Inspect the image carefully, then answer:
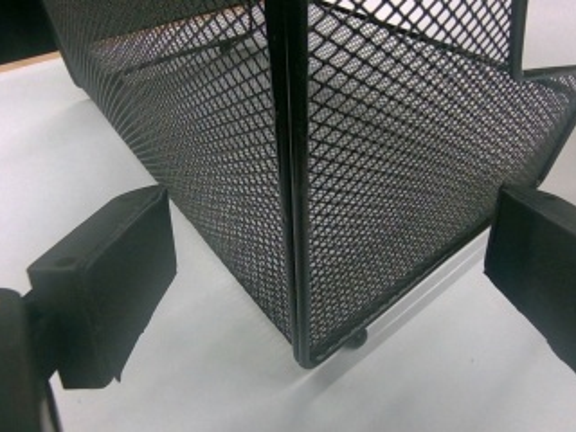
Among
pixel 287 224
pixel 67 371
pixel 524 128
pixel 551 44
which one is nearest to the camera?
pixel 67 371

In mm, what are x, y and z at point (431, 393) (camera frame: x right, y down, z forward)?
(56, 69, 149)

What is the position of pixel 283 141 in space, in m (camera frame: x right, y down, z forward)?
(-0.001, -0.015, 0.081)

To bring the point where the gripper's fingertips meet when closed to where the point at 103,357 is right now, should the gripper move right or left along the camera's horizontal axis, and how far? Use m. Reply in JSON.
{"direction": "left", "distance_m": 0.044}

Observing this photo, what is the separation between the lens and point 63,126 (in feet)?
1.00

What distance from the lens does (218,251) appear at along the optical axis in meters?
0.19

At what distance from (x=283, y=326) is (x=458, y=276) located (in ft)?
0.31

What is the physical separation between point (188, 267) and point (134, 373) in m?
0.06

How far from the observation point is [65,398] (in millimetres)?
155

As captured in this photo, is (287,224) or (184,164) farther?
(184,164)

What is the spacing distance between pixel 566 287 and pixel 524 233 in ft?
0.05

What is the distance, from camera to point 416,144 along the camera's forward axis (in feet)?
0.35

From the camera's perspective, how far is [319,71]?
7.2 cm

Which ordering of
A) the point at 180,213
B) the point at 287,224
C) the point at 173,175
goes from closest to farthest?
the point at 287,224
the point at 173,175
the point at 180,213

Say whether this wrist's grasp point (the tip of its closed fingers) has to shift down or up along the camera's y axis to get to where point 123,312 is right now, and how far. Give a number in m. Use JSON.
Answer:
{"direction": "down", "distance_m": 0.024}

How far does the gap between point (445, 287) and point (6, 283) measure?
215 mm

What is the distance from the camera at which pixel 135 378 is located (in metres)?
0.16

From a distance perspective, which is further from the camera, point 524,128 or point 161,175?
point 161,175

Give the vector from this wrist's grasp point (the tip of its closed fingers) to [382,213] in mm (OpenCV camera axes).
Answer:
(19, 4, 9)

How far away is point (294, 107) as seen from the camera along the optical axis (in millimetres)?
75

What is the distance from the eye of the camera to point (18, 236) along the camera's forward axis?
0.727ft

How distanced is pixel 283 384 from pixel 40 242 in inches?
6.15

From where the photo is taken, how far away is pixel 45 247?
0.704 feet

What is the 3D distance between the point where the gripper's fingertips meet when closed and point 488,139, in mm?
70

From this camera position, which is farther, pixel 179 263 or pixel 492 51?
pixel 179 263

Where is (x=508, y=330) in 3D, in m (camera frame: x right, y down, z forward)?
(0.097, 0.050, 0.166)

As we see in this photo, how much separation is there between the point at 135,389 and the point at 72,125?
0.23 meters
